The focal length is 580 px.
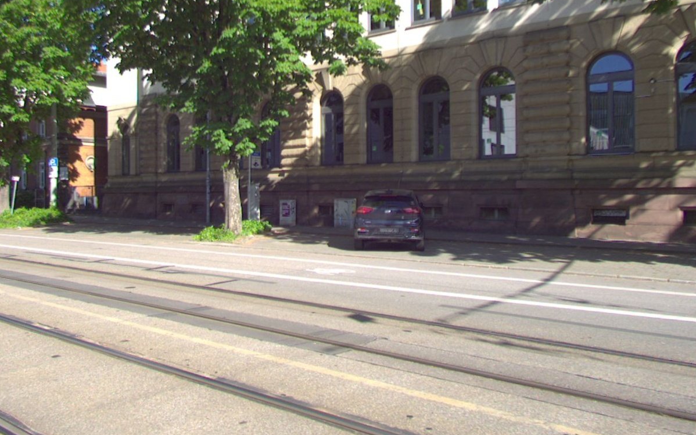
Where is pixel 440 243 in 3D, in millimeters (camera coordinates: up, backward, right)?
(-705, -17311, 2630)

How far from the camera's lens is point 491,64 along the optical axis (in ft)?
63.1

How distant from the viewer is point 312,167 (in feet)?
76.9

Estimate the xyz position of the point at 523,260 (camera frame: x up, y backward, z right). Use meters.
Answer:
(-0.89, -13.14, 3.78)

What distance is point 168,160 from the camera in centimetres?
2928

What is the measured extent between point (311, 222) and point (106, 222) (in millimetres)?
12528

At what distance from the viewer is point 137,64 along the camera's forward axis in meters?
20.0

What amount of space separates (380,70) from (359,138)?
414 centimetres

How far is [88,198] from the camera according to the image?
3675 cm

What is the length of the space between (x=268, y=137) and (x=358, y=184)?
5.19m

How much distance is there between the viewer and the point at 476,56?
19.5 meters

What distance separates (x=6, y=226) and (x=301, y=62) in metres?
17.9

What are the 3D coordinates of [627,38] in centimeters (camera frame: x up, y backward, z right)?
(494, -1702, 784)

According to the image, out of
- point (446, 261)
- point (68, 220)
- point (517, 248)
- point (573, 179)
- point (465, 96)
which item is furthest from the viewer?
point (68, 220)

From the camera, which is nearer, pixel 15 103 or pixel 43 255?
pixel 43 255

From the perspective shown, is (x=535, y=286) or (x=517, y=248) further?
(x=517, y=248)

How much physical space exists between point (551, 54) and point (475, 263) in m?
8.64

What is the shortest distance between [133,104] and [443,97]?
746 inches

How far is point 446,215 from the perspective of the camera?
788 inches

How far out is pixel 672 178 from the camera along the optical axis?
1638 centimetres

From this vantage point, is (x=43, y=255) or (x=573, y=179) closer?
(x=43, y=255)

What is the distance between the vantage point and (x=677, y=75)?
54.8 feet

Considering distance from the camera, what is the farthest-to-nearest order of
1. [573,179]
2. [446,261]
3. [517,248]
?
[573,179] > [517,248] > [446,261]
